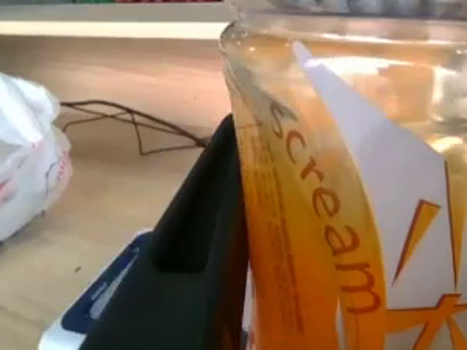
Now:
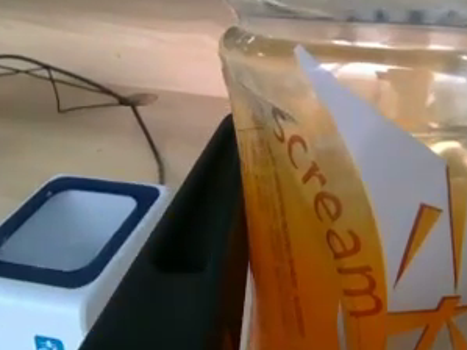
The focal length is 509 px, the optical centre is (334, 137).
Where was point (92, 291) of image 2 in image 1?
out of view
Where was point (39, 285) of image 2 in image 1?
hidden
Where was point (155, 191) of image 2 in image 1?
hidden
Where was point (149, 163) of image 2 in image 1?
hidden
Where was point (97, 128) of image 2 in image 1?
[176, 171]
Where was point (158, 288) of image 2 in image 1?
on the gripper
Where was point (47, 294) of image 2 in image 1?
out of view
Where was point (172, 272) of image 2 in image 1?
on the gripper
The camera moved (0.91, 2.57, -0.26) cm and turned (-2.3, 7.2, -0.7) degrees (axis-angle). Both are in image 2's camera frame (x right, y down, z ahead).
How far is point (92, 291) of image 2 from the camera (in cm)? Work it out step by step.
In image 1: out of view, so can't triangulate
Depth by eye ≈ 27.2 cm
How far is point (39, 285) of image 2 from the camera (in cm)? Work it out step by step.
In image 1: hidden, so can't triangulate
Depth by eye ≈ 27.8 cm
